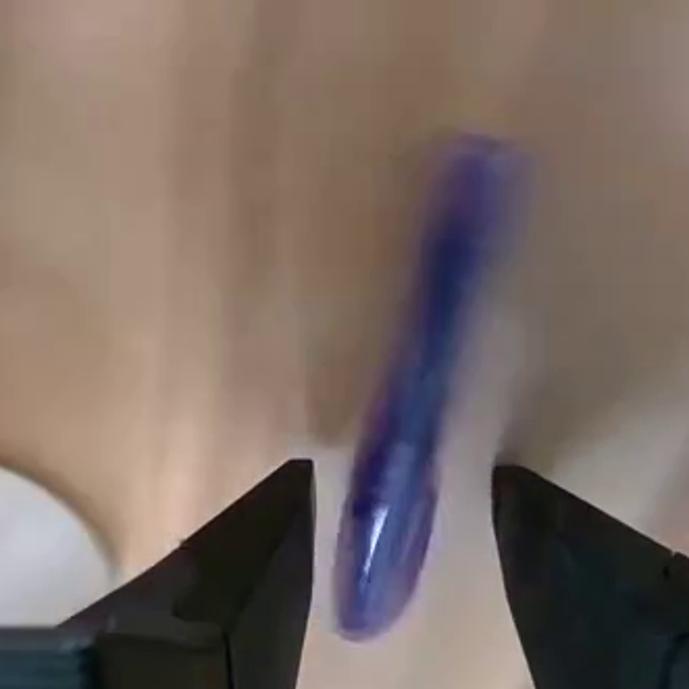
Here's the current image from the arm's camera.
(1) Need the left-right offset of the purple marker wrt the fingertips. I need it in mm.
Solution: 3mm to the left
(2) Give the up/down error between the gripper's forward axis and the purple marker, measured in the wrist camera view. I need it in mm.
Solution: 18mm up
